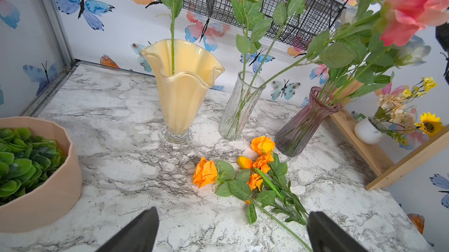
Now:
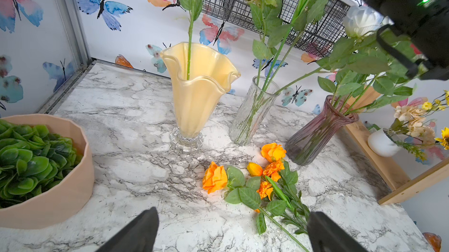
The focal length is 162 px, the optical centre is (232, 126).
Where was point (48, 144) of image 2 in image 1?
[31, 146]
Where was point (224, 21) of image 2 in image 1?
[208, 17]
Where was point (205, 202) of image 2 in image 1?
[196, 197]
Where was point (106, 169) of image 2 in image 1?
[94, 169]
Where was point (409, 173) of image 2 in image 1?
[393, 158]
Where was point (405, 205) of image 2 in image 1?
[391, 189]
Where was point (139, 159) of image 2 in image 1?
[128, 158]
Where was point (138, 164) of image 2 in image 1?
[127, 163]
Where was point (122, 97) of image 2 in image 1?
[109, 98]
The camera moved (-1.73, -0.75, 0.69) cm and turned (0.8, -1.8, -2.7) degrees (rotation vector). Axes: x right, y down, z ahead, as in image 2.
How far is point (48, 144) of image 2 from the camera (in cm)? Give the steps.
Match in image 1: (31, 146)
Lens distortion: small
Corrected for the turn = (31, 146) rotated by (-0.8, 1.8, 2.7) degrees = (42, 138)
Parallax in x = 42 − 48 = -6 px, too small to triangulate
Estimated depth ≈ 22.6 cm
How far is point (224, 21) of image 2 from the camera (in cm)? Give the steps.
Match in image 1: (208, 17)
Lens distortion: small, but non-square pixels can throw off triangulation
Estimated depth ≈ 51.5 cm
